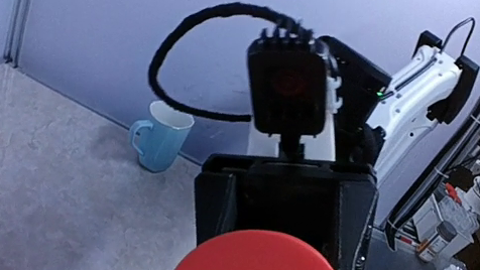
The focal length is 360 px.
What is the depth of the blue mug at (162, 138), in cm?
62.3
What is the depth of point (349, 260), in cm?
14.4
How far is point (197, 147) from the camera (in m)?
0.77
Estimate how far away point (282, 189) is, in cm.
18.8
